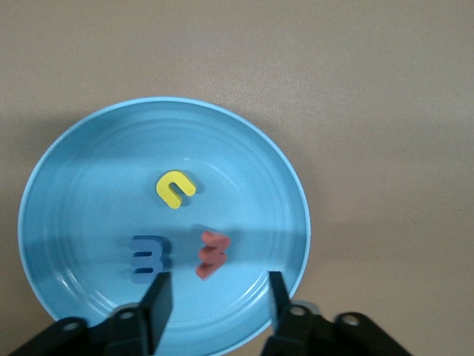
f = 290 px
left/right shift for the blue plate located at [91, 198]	Left 3.7 inches.
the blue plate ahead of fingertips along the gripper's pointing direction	1.8 inches.
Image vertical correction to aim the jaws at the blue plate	Up.
